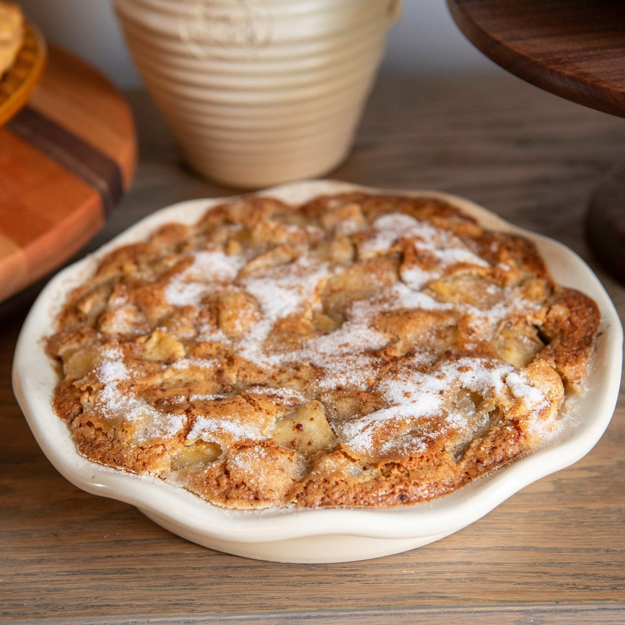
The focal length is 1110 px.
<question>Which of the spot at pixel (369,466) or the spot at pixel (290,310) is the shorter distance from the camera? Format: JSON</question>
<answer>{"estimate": "spot at pixel (369,466)"}</answer>
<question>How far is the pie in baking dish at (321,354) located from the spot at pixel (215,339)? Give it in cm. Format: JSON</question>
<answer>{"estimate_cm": 5.0}</answer>
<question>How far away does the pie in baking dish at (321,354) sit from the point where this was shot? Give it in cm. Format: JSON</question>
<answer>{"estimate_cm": 49.6}</answer>
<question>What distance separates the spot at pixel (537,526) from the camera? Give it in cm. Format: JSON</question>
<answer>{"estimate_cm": 49.2}</answer>
